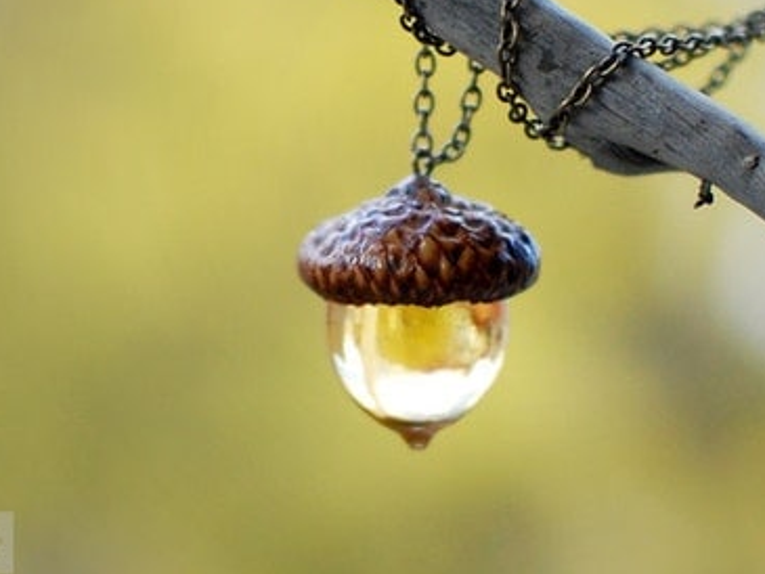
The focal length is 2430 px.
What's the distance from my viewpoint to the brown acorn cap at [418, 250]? Roughly 0.228 m.
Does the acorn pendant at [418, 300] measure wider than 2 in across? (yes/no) no
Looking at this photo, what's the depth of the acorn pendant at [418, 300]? About 0.228 m.
